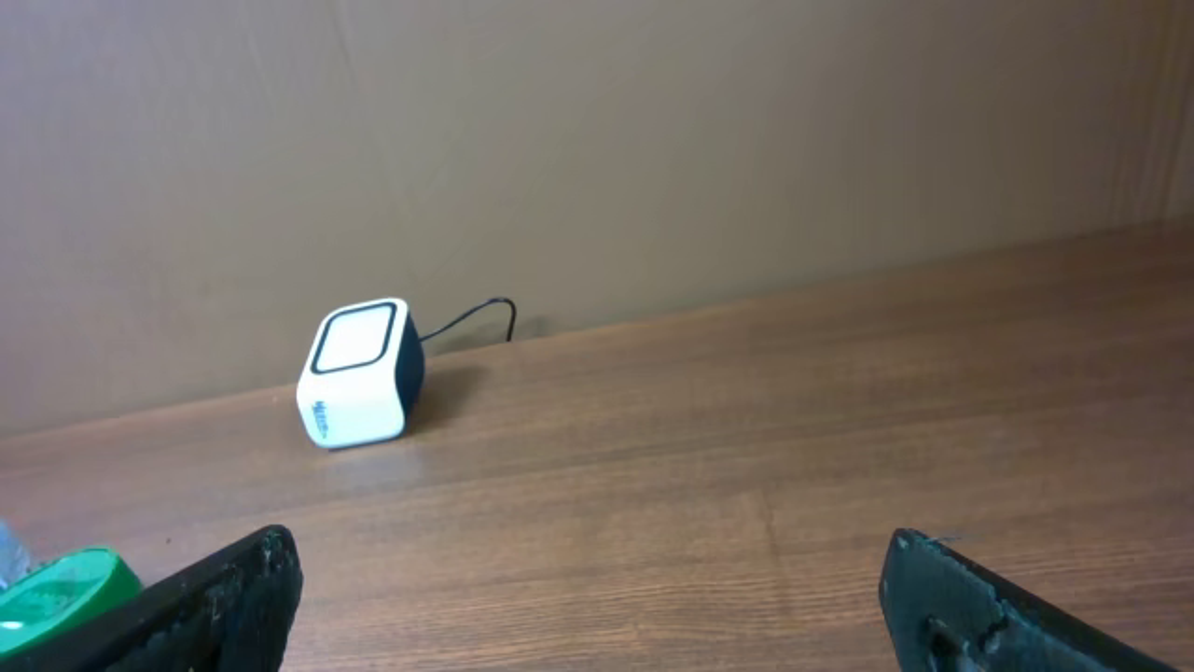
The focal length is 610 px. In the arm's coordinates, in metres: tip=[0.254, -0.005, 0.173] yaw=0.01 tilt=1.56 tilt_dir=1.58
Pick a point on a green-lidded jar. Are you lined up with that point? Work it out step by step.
Green-lidded jar: pixel (84, 585)
Going straight down, the gripper lands: below the image
Gap right in the image ≈ -0.275 m
Gap up in the image ≈ 0.139 m
Image right, in the arm's axes = (cos(yaw), sin(yaw)) = (cos(0.01), sin(0.01)) = (1.000, 0.010)
Image up, in the arm's axes = (-sin(yaw), cos(yaw)) = (-0.010, 1.000)
Move = gap right * image right + gap up * image up = -0.275 * (1.000, 0.010) + 0.139 * (-0.010, 1.000) = (-0.276, 0.136) m
Target = tip + move = (0.254, -0.005) + (-0.276, 0.136) = (-0.022, 0.131) m
Distance to move = sqrt((-0.276)^2 + 0.136^2) = 0.308 m
Lined up (within 0.02 m)? 0.308 >= 0.02, so no
